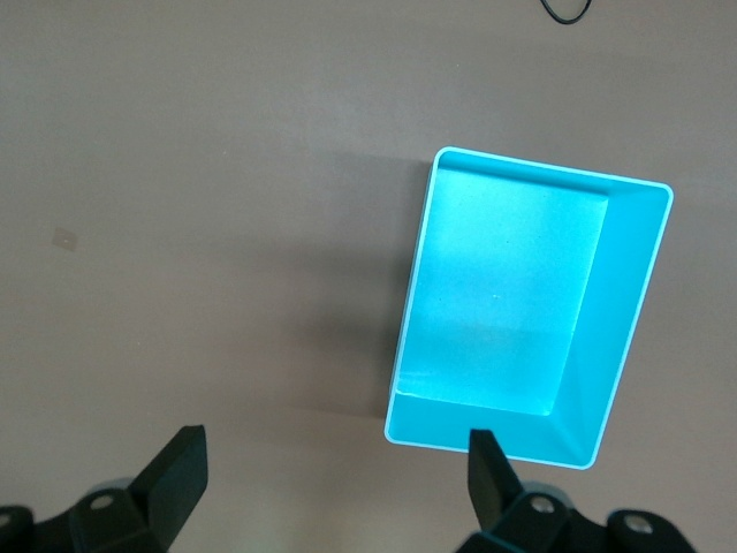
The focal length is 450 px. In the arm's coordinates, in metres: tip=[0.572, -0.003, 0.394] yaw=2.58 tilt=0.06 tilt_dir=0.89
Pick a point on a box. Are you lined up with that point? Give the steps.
Box: pixel (628, 334)
Spot straight below the gripper: (361, 270)
Gap right in the image ≈ 0.289 m
Gap up in the image ≈ -0.061 m
Image right, in the arm's axes = (cos(yaw), sin(yaw)) = (cos(2.58), sin(2.58)) = (-0.846, 0.533)
Image up, in the arm's axes = (-sin(yaw), cos(yaw)) = (-0.533, -0.846)
Move = gap right × image right + gap up × image up = 0.289 × (-0.846, 0.533) + (-0.061) × (-0.533, -0.846) = (-0.212, 0.206) m
New position = tip + move = (0.572, -0.003) + (-0.212, 0.206) = (0.360, 0.203) m
Length of the move = √((-0.212)² + 0.206²) = 0.296 m
Lined up (within 0.02 m)? 0.296 ≥ 0.02, so no
